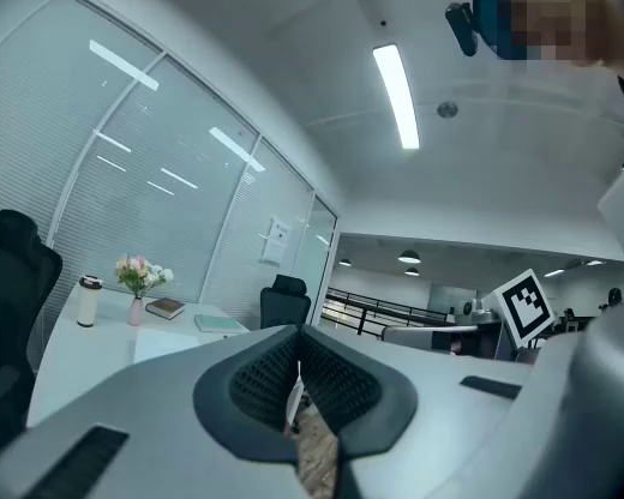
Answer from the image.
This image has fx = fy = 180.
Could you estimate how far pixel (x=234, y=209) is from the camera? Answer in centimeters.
149.8 cm
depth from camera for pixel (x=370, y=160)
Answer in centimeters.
285.6 cm
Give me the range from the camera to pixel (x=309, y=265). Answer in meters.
2.711 m
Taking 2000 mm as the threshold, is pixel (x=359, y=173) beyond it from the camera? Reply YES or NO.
YES
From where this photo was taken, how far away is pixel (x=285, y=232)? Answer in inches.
83.1 in
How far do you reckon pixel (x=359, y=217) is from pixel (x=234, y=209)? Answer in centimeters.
239.7 cm
